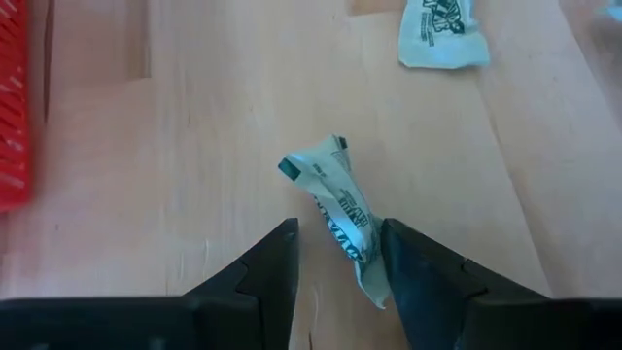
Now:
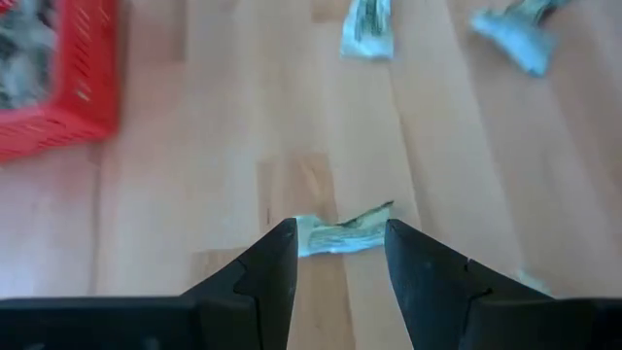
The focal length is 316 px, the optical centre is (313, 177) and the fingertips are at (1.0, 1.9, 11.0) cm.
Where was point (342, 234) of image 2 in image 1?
out of view
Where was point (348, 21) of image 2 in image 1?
[409, 13]
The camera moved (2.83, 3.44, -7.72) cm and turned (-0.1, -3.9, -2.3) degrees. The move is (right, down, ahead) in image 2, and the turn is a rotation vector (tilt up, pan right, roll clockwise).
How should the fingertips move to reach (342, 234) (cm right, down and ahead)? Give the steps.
Match in image 1: out of view, so can't triangulate
Depth by eye ≈ 16.1 cm
Right of the camera = (x − centre x) × depth ÷ focal length = (342 − 313) × 16.1 ÷ 316 = 1.5 cm
Down from the camera = (y − centre y) × depth ÷ focal length = (234 − 177) × 16.1 ÷ 316 = 2.9 cm
Offset = (right, down, depth) − fingertips = (1.5, 2.9, 16.1) − (1.0, 1.9, 11.0) = (0.5, 1.0, 5.1) cm
Between the fingers? no
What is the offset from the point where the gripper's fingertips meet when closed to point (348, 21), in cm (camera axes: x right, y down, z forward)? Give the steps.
Match in image 1: (409, 13)
Lens distortion: small
Corrected for the turn = (409, 13) rotated by (0.1, 3.9, 2.3) degrees = (440, 13)
Shift in x = 440 − 348 = 92 px
Pixels from centre = 440 − 313 = 127 px
Depth = (focal length × move right − pixels from centre × move ahead) ÷ shift = (316 × 2.83 − 127 × (-7.72)) ÷ 92 = (894.28 − (-980.44)) ÷ 92 = 1874.72 ÷ 92 = 20.4 cm
Right of the camera = (x − centre x) × depth ÷ focal length = (348 − 313) × 20.4 ÷ 316 = 2.3 cm
Down from the camera = (y − centre y) × depth ÷ focal length = (21 − 177) × 20.4 ÷ 316 = -10.1 cm
Offset = (right, down, depth) − fingertips = (2.3, -10.1, 20.4) − (1.0, 1.9, 11.0) = (1.3, -12.0, 9.4) cm
Between the fingers? no
